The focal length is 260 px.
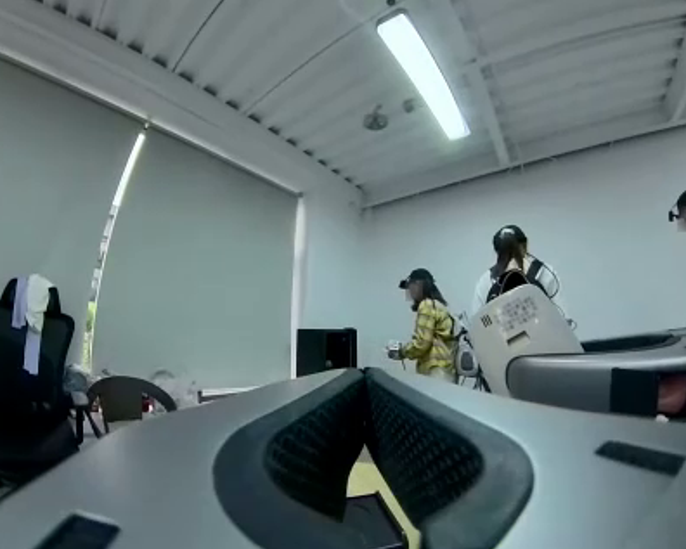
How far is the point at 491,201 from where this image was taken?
3039 millimetres

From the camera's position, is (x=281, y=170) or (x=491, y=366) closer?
(x=491, y=366)

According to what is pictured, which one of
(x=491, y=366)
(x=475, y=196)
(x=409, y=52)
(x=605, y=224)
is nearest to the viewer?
(x=491, y=366)

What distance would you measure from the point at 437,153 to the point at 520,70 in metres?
1.442

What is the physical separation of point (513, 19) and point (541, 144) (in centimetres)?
176.1

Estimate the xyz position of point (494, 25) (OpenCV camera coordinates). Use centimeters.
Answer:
(112.8, -187.9, 126.9)

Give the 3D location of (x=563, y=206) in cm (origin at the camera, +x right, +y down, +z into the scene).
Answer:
(265.9, -76.3, 246.9)

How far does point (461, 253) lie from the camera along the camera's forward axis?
10.548ft

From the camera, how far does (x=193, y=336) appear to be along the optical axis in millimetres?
2327

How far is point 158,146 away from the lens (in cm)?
208.3

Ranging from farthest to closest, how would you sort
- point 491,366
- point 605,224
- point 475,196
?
1. point 475,196
2. point 605,224
3. point 491,366

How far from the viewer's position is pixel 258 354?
9.334 ft

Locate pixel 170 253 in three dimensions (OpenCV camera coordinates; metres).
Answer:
(-1.596, -0.162, 2.212)

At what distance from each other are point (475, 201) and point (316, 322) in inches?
103.90

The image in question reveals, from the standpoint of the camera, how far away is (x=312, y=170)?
3.255m

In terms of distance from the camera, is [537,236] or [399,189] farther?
[399,189]

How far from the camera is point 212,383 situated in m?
2.419

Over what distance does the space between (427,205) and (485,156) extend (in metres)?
1.073

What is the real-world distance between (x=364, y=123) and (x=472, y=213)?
78.78 inches

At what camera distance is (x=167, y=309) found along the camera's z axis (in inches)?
85.34

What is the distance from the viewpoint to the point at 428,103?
1.730m

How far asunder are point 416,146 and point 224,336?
306.7cm
